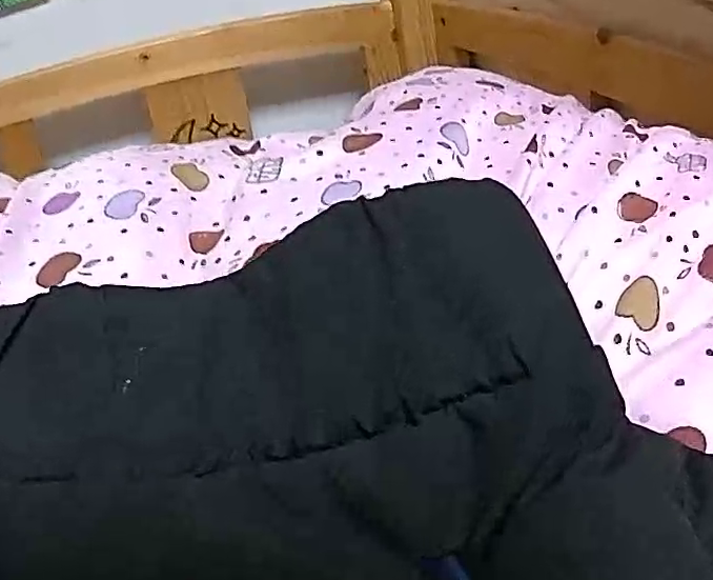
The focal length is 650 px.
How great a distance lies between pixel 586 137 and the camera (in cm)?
26.7

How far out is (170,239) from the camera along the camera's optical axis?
9.96 inches

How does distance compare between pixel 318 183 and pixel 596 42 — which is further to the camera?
pixel 596 42

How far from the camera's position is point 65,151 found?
741mm

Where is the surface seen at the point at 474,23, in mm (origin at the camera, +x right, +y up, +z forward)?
(146, 300, 686)

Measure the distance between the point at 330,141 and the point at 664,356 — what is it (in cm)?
18.1

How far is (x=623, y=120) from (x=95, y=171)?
0.845 feet

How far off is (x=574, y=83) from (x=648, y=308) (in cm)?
42.2

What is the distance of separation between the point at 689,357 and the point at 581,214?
64mm

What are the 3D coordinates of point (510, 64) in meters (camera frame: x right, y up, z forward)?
(0.171, 0.237, 0.647)

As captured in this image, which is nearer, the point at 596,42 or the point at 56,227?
the point at 56,227

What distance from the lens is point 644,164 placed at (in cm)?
23.8

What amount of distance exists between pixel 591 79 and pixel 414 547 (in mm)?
499

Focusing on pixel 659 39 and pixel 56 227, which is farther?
pixel 659 39

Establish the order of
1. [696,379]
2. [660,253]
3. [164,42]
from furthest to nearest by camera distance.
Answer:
[164,42]
[660,253]
[696,379]

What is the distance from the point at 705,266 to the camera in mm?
187

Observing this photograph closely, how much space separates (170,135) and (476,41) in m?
0.38

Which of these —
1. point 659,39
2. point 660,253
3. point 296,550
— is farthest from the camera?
point 659,39

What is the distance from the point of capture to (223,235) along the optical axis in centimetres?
25.8

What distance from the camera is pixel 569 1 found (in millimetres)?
538

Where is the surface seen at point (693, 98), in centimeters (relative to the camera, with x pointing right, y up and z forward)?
(24.8, 14.1, 40.8)

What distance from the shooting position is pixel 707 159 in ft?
0.78

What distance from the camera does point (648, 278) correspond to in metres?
0.19
